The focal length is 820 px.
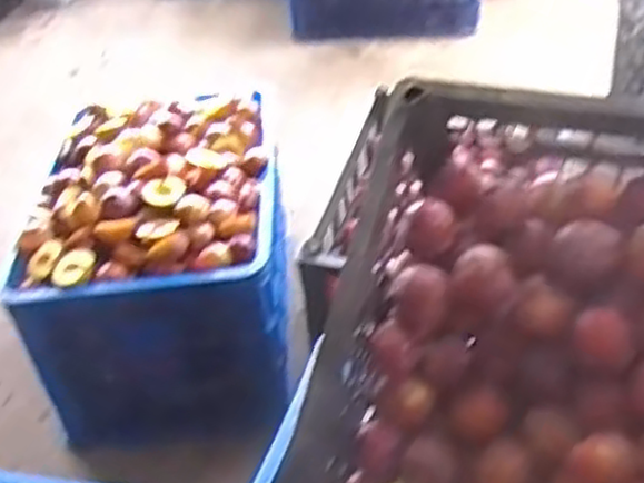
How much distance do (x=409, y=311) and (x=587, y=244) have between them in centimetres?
16.7

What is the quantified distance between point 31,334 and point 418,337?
576 millimetres

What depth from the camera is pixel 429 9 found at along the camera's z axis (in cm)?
248.8

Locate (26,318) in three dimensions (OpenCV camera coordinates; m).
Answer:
(-0.390, 0.102, 1.075)

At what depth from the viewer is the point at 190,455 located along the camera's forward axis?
49.04 inches

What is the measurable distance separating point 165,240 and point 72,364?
0.233m

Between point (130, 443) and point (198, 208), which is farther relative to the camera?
point (130, 443)

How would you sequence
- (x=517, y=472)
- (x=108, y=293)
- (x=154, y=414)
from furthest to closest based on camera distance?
(x=154, y=414) > (x=108, y=293) > (x=517, y=472)

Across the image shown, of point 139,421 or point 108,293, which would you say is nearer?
point 108,293

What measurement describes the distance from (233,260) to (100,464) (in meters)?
0.416

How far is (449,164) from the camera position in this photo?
79.1 centimetres

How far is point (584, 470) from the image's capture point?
654 millimetres

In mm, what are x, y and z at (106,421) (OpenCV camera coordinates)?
(-320, 267, 1212)

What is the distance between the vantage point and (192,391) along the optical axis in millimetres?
1194

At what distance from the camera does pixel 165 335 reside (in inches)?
44.56

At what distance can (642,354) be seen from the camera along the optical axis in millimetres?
685

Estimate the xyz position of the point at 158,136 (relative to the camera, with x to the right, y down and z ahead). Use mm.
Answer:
(-246, -158, 1227)

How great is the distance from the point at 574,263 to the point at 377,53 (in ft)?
5.826

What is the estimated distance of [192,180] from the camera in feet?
3.872

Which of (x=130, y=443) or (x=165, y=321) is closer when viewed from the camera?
(x=165, y=321)

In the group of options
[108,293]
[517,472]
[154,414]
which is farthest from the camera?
[154,414]

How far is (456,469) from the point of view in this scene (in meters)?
0.733

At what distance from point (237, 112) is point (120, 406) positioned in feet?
1.564
